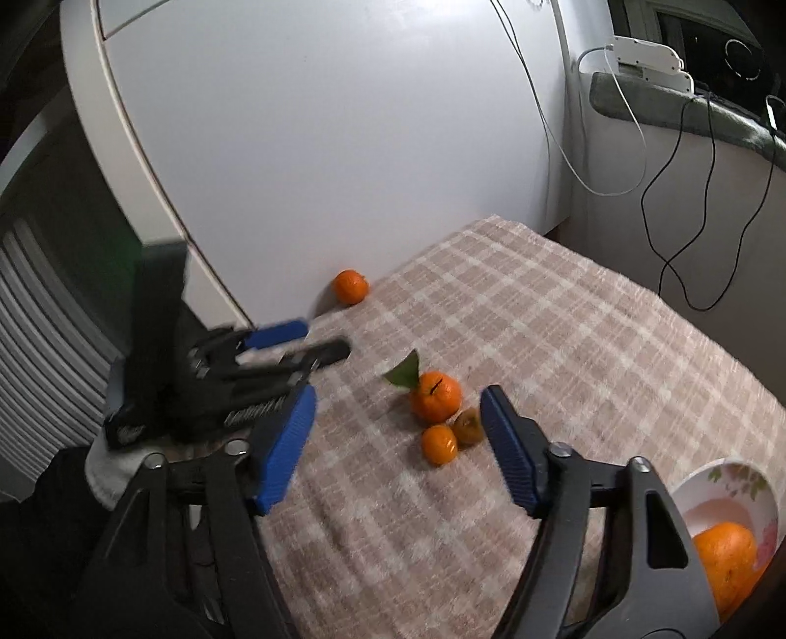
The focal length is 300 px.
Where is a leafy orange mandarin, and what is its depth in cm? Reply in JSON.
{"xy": [435, 397], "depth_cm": 20.1}
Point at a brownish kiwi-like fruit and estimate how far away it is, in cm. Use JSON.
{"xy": [467, 425], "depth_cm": 18.9}
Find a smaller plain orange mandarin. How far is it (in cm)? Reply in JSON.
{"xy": [439, 444], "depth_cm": 18.5}
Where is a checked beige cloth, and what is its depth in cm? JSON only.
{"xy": [564, 354], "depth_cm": 22.2}
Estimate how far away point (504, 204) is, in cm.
43.9
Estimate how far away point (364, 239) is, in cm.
34.3
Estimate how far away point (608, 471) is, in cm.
6.2
